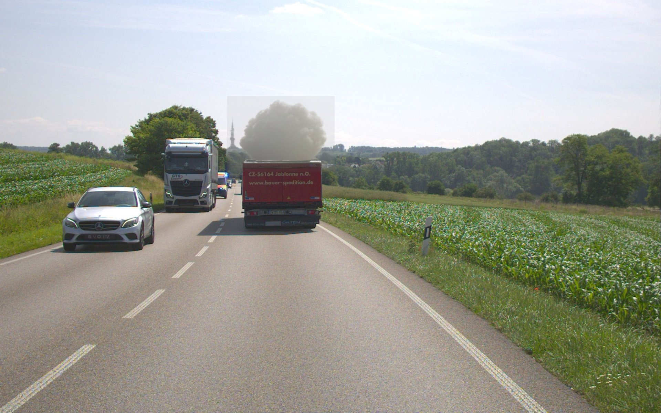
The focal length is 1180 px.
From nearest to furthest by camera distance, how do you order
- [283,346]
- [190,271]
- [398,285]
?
[283,346] < [398,285] < [190,271]

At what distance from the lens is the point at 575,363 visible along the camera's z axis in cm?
973

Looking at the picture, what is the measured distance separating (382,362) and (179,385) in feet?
6.39

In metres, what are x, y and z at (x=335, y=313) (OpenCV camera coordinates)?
(0.09, 1.31, 13.98)

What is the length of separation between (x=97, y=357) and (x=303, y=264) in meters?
12.1

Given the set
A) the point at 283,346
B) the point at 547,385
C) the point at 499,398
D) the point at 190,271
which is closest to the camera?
the point at 499,398

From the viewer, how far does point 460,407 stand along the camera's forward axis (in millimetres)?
8174

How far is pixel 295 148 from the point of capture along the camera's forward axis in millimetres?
36705

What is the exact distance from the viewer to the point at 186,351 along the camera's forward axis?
35.3 feet

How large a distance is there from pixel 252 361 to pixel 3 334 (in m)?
3.33

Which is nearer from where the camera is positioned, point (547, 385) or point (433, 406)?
point (433, 406)

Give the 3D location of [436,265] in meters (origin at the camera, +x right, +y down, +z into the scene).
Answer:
(1.86, 1.09, 20.32)

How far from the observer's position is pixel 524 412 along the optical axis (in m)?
8.01

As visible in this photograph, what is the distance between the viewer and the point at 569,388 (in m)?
8.97

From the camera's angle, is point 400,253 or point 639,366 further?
point 400,253

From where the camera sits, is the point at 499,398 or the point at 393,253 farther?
the point at 393,253

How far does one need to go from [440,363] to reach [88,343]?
3494 millimetres

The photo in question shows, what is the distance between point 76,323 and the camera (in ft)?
42.4

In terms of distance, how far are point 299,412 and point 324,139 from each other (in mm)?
29068

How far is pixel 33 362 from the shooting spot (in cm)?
1007

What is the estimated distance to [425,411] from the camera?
26.1 ft

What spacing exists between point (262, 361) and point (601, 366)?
9.40 feet

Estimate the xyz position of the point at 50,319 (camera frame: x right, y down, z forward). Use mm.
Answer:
(-3124, 1311, 13275)
